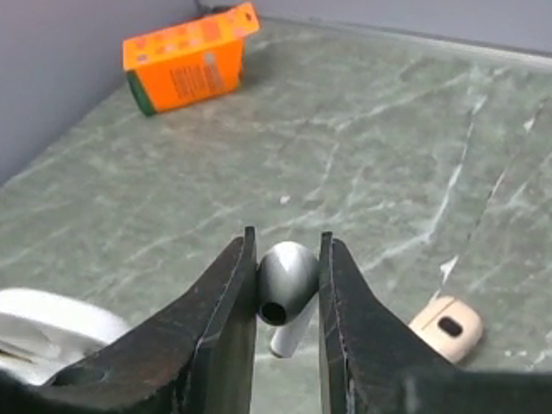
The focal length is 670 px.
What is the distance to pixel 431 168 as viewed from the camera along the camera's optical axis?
0.631 m

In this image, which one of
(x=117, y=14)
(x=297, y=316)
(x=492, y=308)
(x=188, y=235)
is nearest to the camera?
(x=297, y=316)

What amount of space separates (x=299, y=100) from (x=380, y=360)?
2.266 feet

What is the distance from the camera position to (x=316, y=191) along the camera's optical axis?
64.6 centimetres

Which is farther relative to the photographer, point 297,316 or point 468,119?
point 468,119

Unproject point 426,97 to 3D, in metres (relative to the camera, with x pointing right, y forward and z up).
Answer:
(0.163, 0.711, 0.120)

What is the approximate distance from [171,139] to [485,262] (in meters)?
0.384

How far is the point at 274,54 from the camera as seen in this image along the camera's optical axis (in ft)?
2.754

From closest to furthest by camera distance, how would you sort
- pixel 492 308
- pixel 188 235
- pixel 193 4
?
pixel 492 308, pixel 188 235, pixel 193 4

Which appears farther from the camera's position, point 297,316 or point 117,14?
point 117,14

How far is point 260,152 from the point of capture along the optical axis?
706mm

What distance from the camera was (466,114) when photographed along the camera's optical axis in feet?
2.214

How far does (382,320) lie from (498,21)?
730 millimetres

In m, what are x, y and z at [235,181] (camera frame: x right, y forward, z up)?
(-0.041, 0.683, 0.026)

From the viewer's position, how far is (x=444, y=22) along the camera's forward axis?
2.586ft

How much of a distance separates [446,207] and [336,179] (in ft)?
0.373

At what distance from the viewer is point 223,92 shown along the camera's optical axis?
31.33 inches

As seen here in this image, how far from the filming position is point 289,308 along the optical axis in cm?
15.2

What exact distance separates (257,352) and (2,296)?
34.9 centimetres

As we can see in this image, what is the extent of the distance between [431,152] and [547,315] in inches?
8.28

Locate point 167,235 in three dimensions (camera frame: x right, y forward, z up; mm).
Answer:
(-104, 649, -27)

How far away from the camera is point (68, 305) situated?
0.198 metres

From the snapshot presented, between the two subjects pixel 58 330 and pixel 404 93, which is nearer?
pixel 58 330
